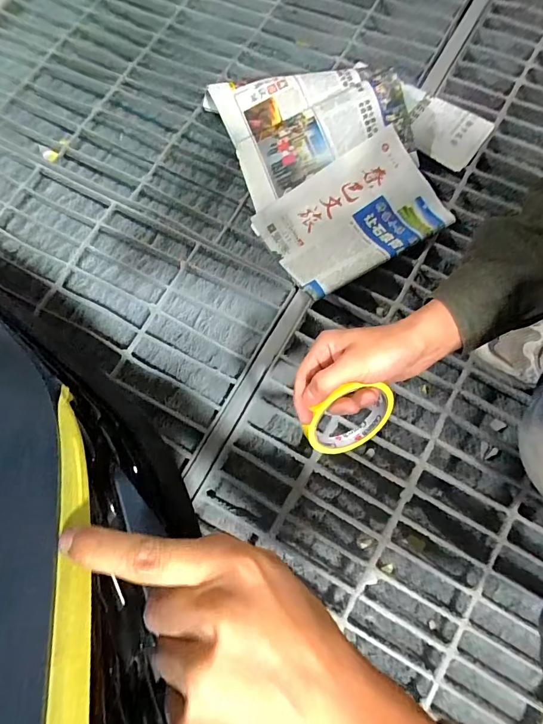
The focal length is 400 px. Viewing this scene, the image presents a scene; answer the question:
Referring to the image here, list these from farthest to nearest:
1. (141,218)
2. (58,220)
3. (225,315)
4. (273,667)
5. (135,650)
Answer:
1. (58,220)
2. (141,218)
3. (225,315)
4. (135,650)
5. (273,667)

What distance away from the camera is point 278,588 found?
18.1 centimetres

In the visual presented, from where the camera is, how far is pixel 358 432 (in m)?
0.42

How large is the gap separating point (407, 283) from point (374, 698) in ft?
1.85

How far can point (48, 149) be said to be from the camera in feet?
2.66

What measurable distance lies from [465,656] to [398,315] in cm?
47.9

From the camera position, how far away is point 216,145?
2.697ft

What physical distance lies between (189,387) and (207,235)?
1.098 ft

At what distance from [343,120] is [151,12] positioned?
531 millimetres

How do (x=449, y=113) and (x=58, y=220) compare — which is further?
(x=58, y=220)

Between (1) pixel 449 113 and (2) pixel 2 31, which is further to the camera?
(2) pixel 2 31

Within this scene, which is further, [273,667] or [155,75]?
[155,75]

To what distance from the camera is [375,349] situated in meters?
0.34

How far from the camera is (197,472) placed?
0.59 meters

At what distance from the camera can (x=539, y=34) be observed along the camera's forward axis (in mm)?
701

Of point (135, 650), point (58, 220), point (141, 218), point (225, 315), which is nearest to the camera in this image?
point (135, 650)

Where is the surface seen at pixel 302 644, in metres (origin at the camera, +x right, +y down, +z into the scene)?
(0.013, 0.121, 0.172)

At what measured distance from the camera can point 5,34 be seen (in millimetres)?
839

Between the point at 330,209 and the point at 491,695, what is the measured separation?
73.5cm

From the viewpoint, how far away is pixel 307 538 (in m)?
0.61

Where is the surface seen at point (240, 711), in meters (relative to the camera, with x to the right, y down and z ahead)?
(-0.012, 0.134, 0.154)

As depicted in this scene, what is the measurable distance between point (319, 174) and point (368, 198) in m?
0.09

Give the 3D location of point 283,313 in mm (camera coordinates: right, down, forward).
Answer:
(20, -78, 646)
